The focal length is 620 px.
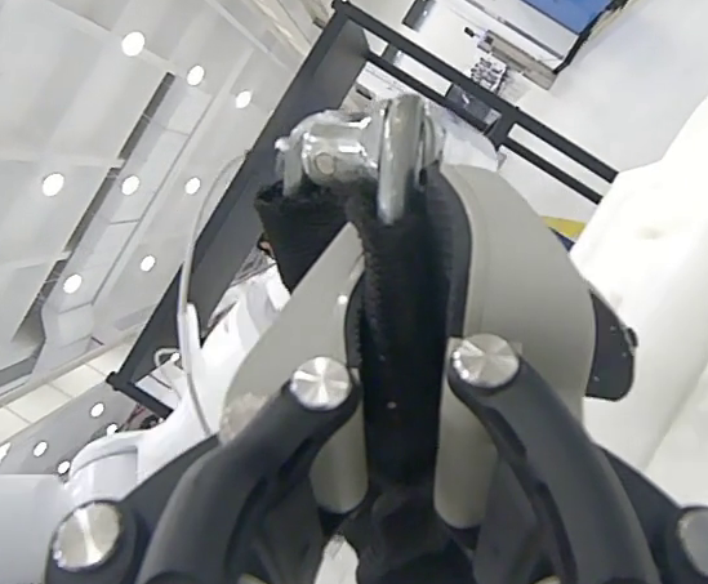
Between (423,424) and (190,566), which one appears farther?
(423,424)

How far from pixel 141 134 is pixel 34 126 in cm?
114.5

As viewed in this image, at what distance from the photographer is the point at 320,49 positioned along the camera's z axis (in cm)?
94.0

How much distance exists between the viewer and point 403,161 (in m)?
0.11

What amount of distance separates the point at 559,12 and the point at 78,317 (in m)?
4.82

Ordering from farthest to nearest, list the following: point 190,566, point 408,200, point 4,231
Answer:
point 4,231, point 408,200, point 190,566

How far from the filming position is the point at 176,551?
0.225 ft

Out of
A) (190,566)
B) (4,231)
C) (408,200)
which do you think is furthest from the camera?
(4,231)

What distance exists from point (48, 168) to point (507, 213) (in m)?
5.56

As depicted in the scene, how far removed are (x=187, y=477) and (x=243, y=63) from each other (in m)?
6.51

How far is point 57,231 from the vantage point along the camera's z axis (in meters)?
5.47

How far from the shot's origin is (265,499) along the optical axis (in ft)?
0.25

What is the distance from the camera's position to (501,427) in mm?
79

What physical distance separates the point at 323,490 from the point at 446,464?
18mm

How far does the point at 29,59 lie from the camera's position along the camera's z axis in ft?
14.11

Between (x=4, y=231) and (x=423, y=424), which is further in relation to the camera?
(x=4, y=231)

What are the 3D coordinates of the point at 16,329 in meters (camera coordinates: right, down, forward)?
(-2.856, 0.289, 5.630)

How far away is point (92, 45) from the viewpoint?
467.9 cm

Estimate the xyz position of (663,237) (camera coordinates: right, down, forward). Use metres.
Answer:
(0.206, -0.036, 0.391)

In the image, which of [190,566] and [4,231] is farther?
[4,231]

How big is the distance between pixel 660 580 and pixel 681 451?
0.31 metres

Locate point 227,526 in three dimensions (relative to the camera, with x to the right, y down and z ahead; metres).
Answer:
(-0.013, 0.025, 0.072)

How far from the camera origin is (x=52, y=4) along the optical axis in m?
4.20
